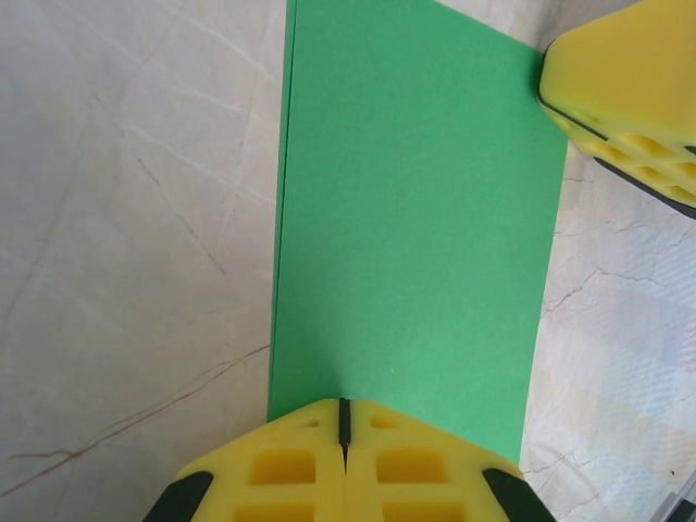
What's the range from the camera to pixel (499, 193)? Report lengths in millimeters. Number only. 112
What's the range from the camera to pixel (470, 271)? Report lengths in millimeters. Number only. 112
What's the range from the camera to pixel (86, 149)? Report lengths in millimeters. Number only. 56
What's the range from the camera to pixel (666, 128)? Report lengths in millimeters. Number only. 87
What's the range from the camera to pixel (236, 174)? Report lengths in millimeters. Number only. 69
